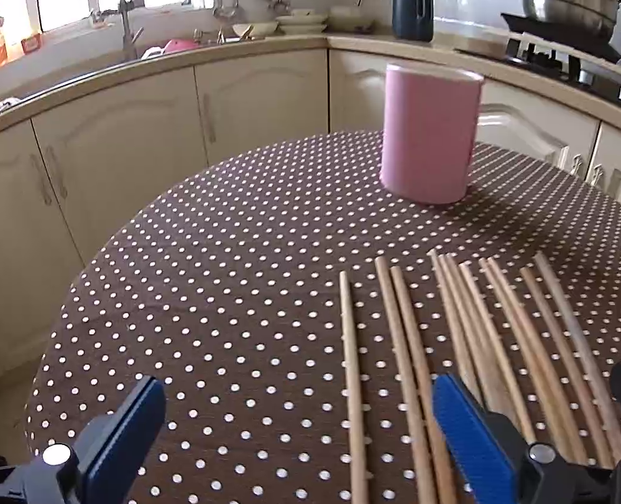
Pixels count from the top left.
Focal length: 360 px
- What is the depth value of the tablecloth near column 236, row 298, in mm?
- It's about 212 millimetres away.
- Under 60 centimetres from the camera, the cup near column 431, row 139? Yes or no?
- Yes
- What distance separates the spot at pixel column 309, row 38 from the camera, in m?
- That's 0.966 metres.
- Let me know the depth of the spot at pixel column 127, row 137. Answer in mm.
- It's about 804 millimetres away.
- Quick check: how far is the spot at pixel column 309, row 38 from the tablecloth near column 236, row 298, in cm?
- About 101.7 centimetres, straight-line.
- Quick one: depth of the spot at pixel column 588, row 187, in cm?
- The spot at pixel column 588, row 187 sits about 35.1 centimetres away.
